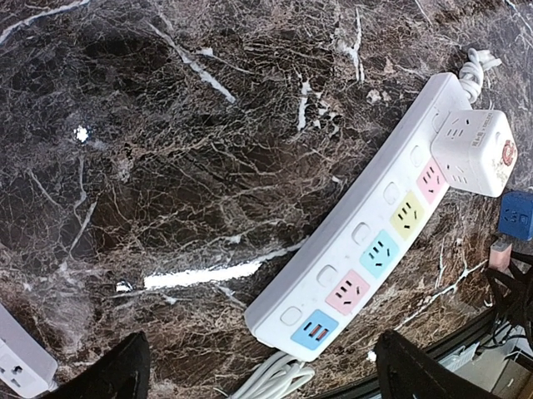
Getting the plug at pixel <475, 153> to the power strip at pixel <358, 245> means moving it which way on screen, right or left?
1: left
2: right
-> 1: left
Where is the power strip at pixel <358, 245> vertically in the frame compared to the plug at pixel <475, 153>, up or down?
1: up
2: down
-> 2: down
